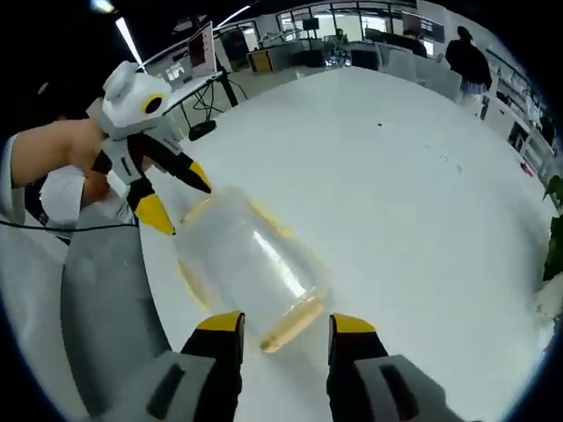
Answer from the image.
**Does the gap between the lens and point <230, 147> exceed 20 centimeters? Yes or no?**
Yes.

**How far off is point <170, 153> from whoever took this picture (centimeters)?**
19.4 centimeters.

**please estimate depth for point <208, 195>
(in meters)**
0.337 meters.

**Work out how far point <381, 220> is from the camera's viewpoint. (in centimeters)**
23.2 centimeters.

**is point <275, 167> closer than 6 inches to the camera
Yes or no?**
No.

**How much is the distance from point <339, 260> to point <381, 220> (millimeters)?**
85 millimeters.

